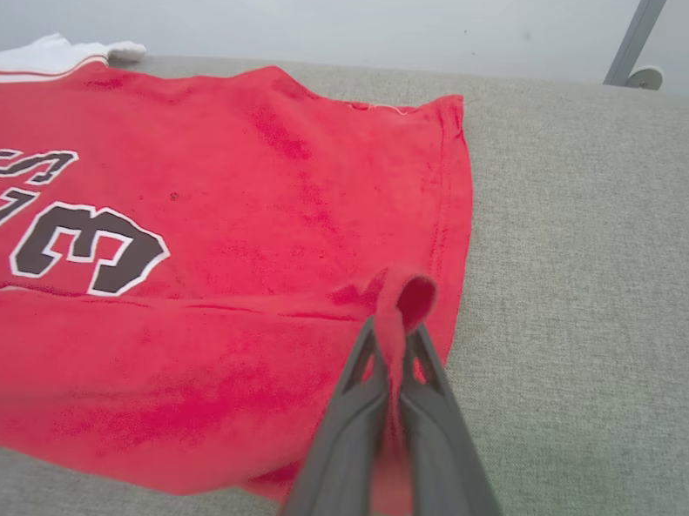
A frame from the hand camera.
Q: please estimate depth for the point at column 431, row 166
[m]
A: about 0.252 m
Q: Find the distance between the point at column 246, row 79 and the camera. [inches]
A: about 11.5 in
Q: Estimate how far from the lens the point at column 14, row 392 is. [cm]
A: about 16.9 cm
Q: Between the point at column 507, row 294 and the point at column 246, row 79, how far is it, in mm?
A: about 218 mm
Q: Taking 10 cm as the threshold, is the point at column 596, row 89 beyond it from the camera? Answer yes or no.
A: yes
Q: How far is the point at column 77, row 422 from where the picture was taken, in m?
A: about 0.165 m
